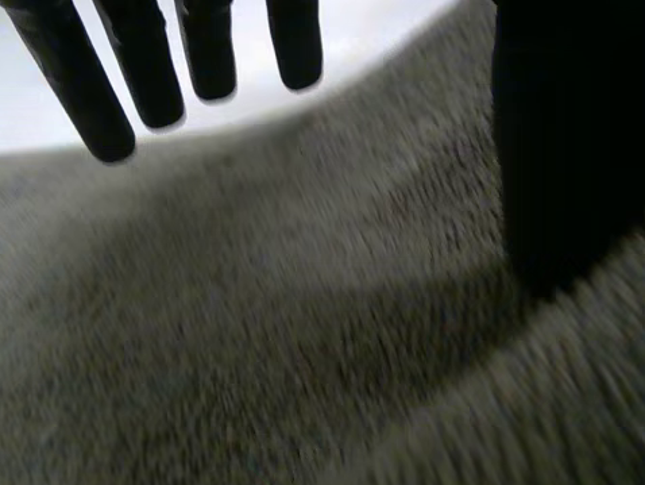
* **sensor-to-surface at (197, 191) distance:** 16.9 centimeters
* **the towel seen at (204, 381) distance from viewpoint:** 11.4 centimeters
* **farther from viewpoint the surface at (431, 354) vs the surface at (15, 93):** the surface at (15, 93)
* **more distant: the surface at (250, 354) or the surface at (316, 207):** the surface at (316, 207)
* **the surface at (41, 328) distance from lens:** 13.6 centimeters
